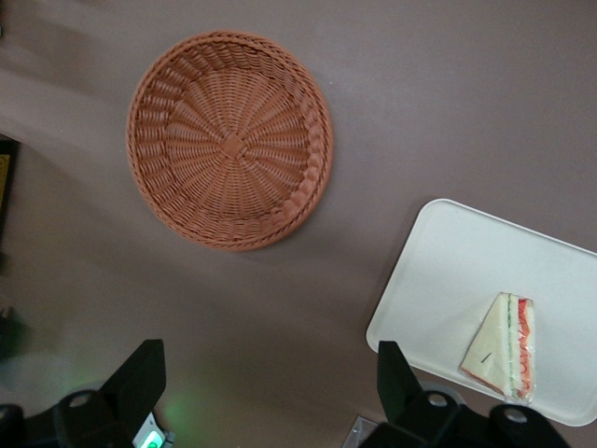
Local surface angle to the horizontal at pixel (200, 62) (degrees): 59°
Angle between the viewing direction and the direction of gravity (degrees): 14°
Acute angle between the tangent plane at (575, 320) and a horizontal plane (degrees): 0°
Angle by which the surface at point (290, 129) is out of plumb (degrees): 84°
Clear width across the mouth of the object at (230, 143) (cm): 27.4 cm
